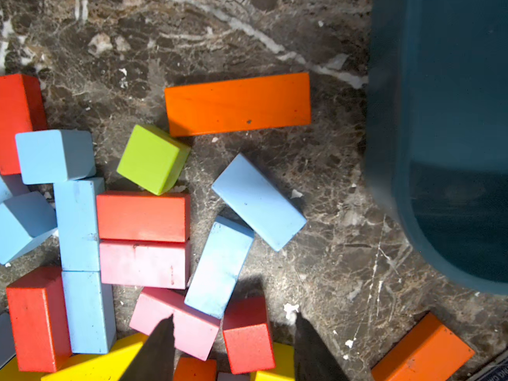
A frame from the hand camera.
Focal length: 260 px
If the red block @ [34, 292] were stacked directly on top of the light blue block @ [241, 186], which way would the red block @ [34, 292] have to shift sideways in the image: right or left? Right.
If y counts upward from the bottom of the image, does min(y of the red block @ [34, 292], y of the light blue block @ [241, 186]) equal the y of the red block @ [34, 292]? Yes.
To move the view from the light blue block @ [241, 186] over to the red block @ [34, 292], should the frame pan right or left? Left.
